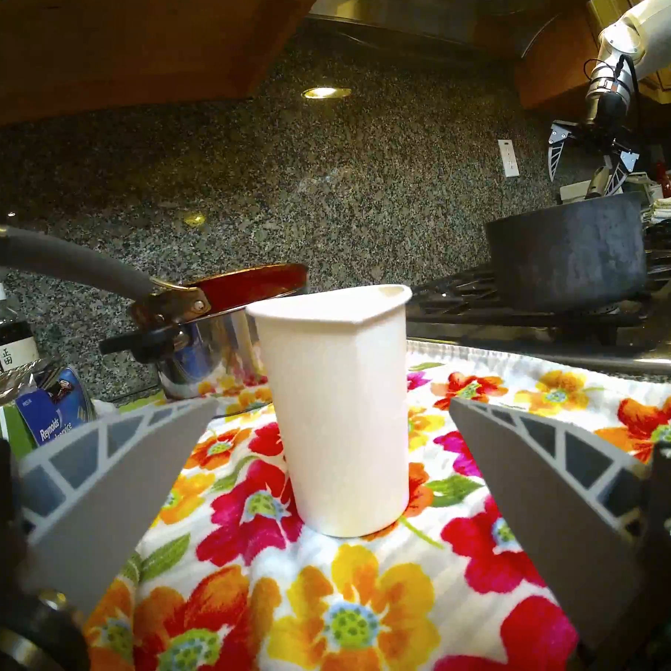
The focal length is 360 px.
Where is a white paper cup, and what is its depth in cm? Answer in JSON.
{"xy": [333, 346], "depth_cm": 13.3}
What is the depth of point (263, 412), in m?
0.336
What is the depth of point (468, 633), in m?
0.097
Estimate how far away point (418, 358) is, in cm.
38.6
